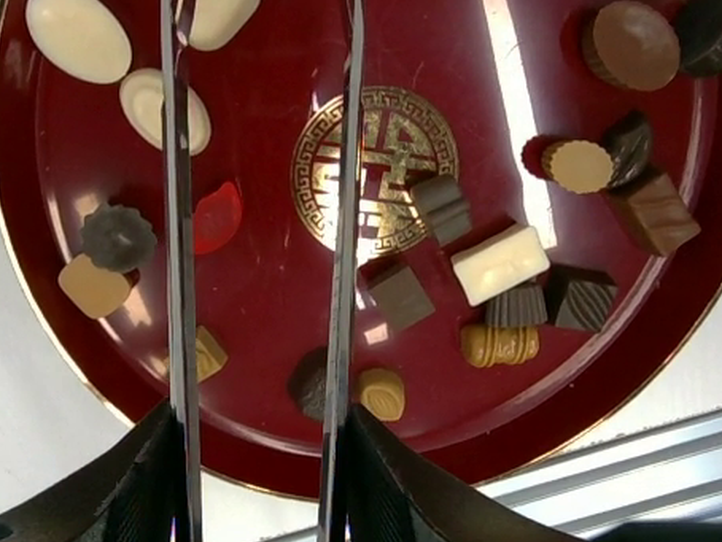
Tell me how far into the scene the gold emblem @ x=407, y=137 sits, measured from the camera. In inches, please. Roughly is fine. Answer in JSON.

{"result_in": 10}

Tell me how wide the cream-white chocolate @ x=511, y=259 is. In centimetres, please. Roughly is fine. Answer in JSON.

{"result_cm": 2}

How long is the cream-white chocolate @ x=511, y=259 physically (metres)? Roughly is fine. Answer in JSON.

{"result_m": 0.04}

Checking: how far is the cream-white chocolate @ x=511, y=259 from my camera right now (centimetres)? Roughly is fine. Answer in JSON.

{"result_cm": 26}

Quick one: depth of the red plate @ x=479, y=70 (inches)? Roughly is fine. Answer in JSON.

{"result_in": 10}

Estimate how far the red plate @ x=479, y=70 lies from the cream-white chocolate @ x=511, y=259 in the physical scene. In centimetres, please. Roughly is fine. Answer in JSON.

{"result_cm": 8}

